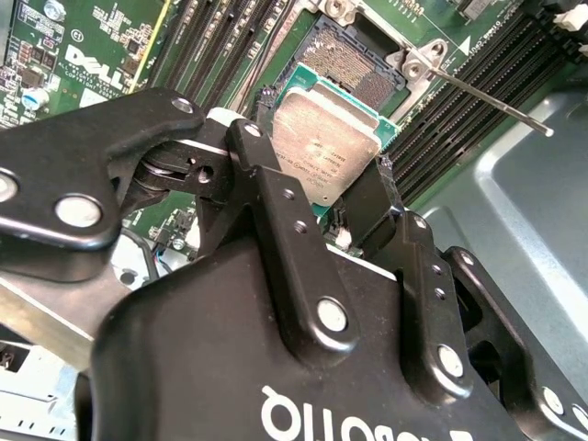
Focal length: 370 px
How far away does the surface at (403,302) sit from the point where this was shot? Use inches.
3.6 in

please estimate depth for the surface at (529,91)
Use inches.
6.9 in

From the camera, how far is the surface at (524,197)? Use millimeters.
173 mm

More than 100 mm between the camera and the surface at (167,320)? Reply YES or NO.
NO

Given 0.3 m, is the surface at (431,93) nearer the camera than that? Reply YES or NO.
YES

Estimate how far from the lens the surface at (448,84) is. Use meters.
0.175 m

